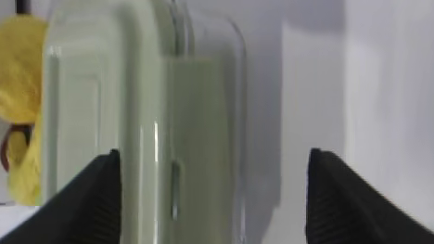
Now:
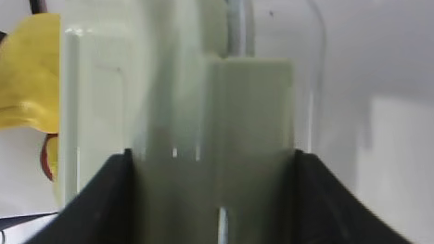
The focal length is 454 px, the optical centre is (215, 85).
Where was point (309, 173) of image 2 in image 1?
on the gripper
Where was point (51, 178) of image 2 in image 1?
[7, 170]
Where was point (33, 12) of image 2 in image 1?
[17, 12]
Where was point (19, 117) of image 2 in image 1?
out of view
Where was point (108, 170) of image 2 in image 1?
on the gripper
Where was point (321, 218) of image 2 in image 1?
on the gripper
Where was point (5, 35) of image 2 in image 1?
out of view
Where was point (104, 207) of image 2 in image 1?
on the gripper
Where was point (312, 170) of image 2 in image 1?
on the gripper
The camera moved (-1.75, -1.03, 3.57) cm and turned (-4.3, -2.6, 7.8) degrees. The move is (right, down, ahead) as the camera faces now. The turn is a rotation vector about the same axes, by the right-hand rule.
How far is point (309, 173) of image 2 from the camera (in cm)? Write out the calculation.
Match in image 1: it moves with the camera, so can't triangulate
Depth ≈ 10.1 cm
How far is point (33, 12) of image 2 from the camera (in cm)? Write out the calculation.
Match in image 1: (17, 12)
Lens distortion: small
Corrected for the turn = (17, 12) rotated by (4.3, 2.6, -7.8) degrees = (28, 5)
Disparity in y = 5 - 12 = -7 px, too small to triangulate
Depth ≈ 35.8 cm
